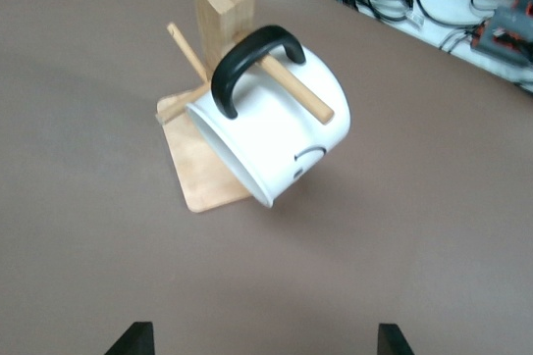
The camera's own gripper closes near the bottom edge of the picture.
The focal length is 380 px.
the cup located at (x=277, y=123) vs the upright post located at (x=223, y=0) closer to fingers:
the cup
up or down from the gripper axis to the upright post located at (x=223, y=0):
up
